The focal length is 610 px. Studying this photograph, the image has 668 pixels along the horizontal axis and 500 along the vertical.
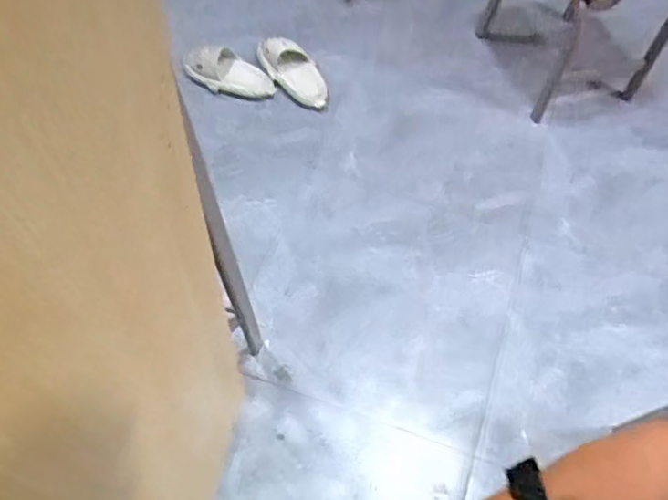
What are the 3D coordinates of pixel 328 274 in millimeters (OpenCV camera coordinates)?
(-12, 58, 1470)

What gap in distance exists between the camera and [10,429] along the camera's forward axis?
38.1 centimetres

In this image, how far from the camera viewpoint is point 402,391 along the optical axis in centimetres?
134.9

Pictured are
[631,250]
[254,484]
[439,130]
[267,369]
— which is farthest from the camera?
[439,130]

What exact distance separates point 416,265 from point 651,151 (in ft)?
2.559

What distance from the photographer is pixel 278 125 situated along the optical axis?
1.690m

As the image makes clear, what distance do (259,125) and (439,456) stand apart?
3.153 feet

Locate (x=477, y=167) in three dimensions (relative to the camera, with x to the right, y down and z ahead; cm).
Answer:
(39.3, -22.6, 167.5)

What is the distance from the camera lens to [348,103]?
1772mm

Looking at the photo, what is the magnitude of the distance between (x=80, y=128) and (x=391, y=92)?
152.2 centimetres

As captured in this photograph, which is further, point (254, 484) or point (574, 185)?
point (574, 185)

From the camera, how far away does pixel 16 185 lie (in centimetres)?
33.0

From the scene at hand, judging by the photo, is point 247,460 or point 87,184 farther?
point 247,460

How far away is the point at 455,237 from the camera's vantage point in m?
1.551

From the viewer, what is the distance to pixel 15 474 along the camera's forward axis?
1.306ft

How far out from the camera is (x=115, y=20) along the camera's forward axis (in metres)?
0.392

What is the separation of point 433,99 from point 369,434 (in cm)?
99.8

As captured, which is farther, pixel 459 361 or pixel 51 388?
pixel 459 361

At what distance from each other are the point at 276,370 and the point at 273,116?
0.725 metres

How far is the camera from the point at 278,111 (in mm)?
1718

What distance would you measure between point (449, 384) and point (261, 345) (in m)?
0.427

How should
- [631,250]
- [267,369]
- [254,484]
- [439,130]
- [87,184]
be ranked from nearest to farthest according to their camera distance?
[87,184] → [254,484] → [267,369] → [631,250] → [439,130]

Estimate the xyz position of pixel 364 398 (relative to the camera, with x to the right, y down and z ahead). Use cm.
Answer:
(6.7, 32.5, 134.3)
